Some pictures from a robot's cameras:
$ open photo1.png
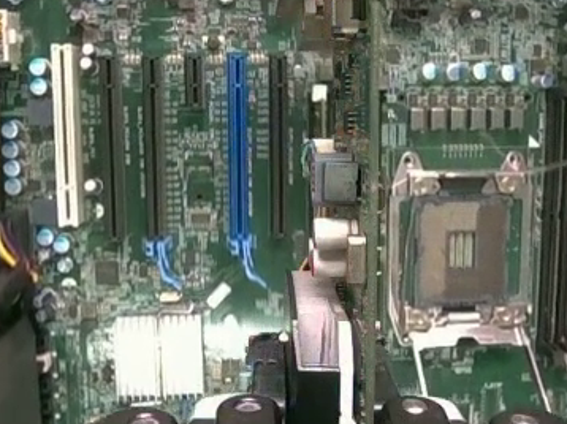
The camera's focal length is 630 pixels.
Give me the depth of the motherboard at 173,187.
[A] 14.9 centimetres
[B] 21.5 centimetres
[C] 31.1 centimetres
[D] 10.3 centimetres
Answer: C
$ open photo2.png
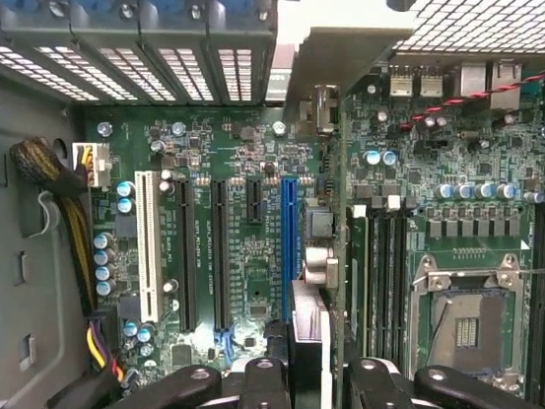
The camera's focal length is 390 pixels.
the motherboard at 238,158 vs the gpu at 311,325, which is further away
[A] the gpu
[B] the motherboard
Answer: B
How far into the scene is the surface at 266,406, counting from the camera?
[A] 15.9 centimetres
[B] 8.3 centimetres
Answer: B
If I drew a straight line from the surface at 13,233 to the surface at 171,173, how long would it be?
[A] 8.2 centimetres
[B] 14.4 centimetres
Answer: A
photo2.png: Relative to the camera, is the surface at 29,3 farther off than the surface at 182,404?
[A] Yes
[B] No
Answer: A
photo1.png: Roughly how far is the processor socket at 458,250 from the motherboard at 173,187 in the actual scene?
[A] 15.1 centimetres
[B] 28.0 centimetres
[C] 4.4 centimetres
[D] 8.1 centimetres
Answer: A
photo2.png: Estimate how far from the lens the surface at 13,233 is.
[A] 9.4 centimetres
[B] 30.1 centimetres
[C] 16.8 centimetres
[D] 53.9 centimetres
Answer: C
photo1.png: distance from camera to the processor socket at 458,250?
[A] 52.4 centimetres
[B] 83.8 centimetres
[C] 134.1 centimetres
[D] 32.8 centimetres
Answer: D
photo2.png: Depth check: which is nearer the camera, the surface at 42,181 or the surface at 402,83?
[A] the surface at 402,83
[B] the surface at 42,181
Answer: B
